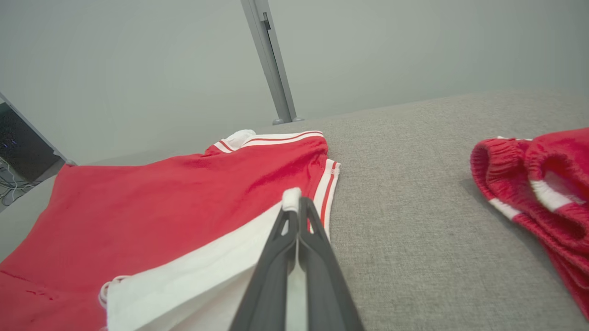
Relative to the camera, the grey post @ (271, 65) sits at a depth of 24 inches.
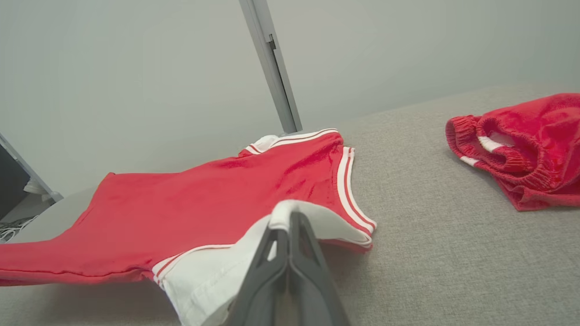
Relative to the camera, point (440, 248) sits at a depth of 9 inches.
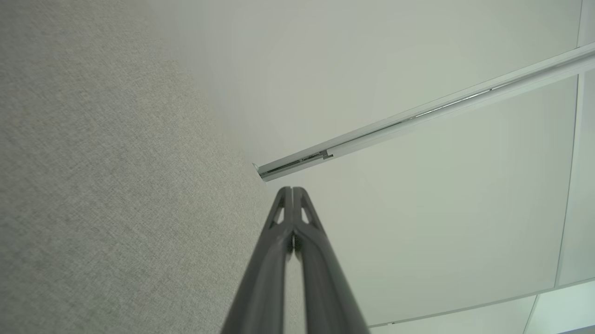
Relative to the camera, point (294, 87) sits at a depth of 27 inches.
